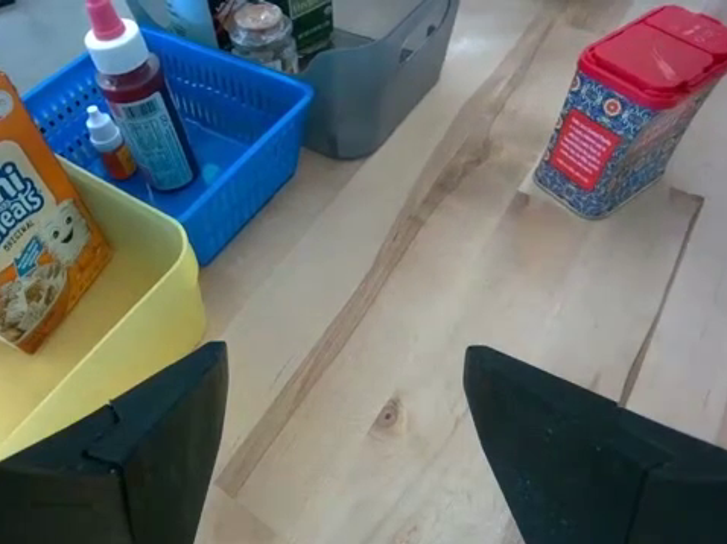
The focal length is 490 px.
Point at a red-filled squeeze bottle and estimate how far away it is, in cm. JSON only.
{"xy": [131, 81], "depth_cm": 24.7}
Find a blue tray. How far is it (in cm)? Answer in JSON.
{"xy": [242, 104], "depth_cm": 29.8}
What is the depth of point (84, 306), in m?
0.268
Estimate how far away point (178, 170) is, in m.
0.297
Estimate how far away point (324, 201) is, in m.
0.295
